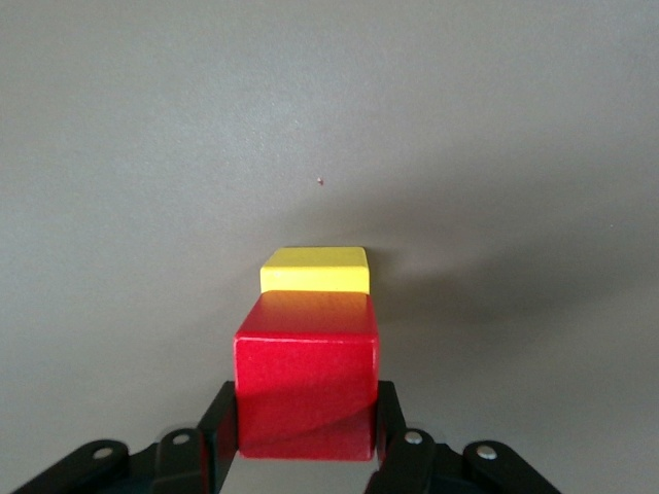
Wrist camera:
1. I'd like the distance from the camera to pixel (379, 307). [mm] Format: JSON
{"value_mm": 234}
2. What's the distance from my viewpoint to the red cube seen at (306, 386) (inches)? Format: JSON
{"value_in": 5.5}
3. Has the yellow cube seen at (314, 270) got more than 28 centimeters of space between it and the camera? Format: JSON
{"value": false}
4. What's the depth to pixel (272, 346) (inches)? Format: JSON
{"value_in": 5.4}
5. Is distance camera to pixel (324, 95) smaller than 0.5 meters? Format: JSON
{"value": true}
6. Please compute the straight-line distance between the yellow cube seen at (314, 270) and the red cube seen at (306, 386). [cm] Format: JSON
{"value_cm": 6.1}
